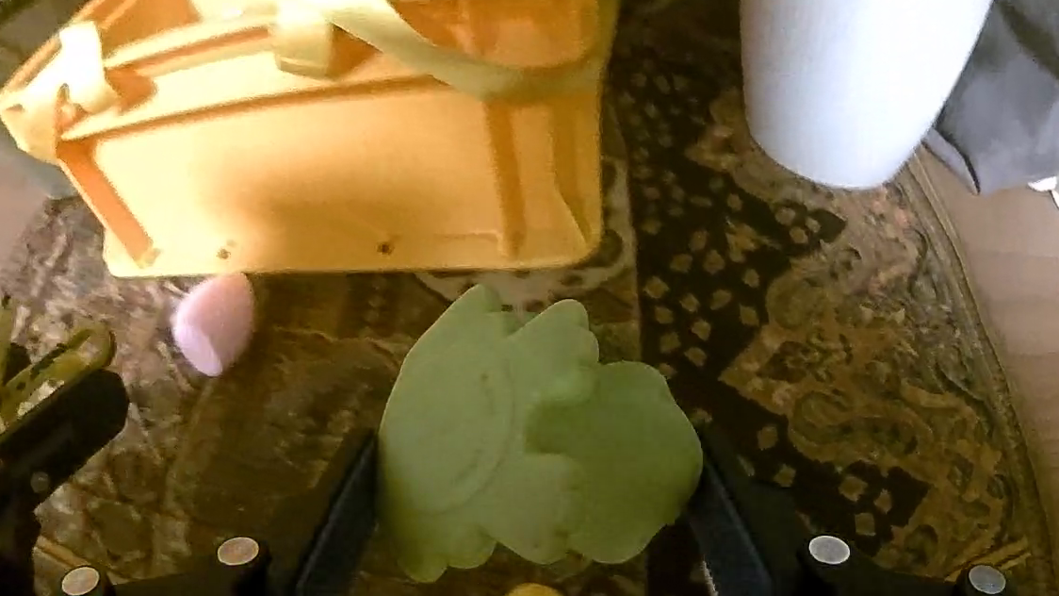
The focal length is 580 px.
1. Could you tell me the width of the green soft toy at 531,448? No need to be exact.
6cm
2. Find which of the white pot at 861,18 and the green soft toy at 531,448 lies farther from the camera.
The white pot
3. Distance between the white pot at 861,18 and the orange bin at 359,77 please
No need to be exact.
21cm
